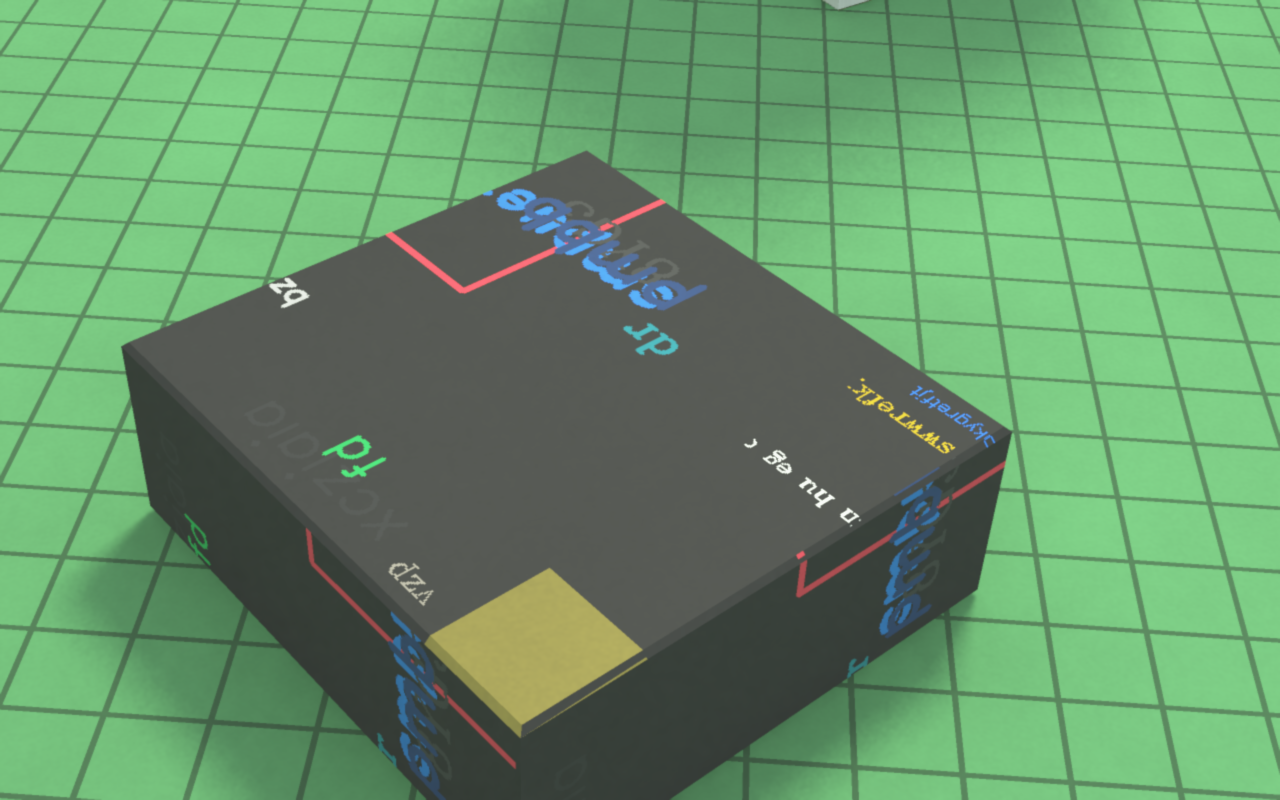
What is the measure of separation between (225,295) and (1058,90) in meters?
0.167

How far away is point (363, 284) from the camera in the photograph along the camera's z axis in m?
0.247

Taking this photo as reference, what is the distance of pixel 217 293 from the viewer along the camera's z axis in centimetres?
29.4

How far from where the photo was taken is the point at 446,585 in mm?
203

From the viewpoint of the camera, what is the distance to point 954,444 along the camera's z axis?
22.5cm

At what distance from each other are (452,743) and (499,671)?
0.047 feet

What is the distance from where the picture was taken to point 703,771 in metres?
0.220

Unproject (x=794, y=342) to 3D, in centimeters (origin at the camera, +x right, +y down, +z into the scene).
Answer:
(2.0, -0.8, 24.0)

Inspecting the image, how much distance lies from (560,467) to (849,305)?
93mm

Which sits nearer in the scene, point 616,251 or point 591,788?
point 591,788

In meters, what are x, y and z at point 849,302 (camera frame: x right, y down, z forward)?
(0.034, -0.016, 0.298)

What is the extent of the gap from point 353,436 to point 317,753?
0.128 ft

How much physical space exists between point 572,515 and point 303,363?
0.044 metres

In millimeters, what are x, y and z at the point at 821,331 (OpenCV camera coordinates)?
(24, -9, 242)

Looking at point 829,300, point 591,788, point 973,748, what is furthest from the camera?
point 829,300

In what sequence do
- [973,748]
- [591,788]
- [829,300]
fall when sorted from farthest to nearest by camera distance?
1. [829,300]
2. [973,748]
3. [591,788]

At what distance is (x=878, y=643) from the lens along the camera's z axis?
0.234m

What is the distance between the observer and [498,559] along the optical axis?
207 millimetres

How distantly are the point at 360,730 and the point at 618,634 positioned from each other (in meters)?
0.044

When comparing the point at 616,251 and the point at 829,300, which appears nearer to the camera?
the point at 616,251

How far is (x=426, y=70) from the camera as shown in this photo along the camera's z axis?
0.352m

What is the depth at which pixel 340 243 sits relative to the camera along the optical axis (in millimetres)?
306
